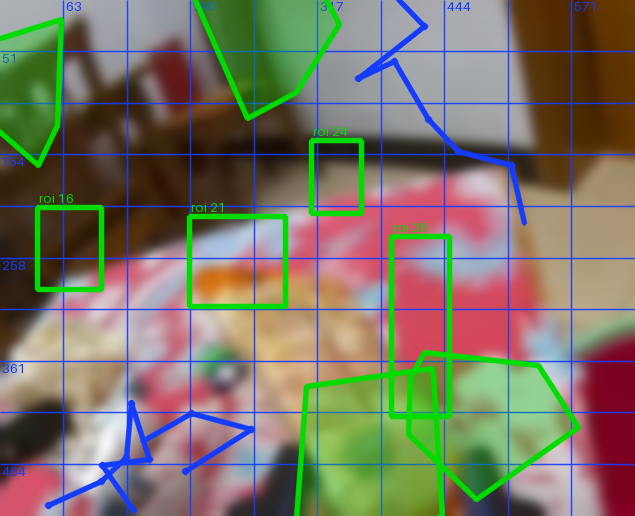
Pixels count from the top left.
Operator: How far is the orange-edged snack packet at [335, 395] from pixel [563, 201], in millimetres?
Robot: 1345
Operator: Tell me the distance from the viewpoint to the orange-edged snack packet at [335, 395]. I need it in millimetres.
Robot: 124
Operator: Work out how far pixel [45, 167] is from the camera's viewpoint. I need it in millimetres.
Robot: 1047
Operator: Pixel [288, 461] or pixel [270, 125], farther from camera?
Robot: pixel [270, 125]
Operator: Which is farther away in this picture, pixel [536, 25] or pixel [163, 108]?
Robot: pixel [163, 108]
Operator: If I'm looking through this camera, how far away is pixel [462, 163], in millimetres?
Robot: 1565
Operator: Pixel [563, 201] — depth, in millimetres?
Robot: 1267
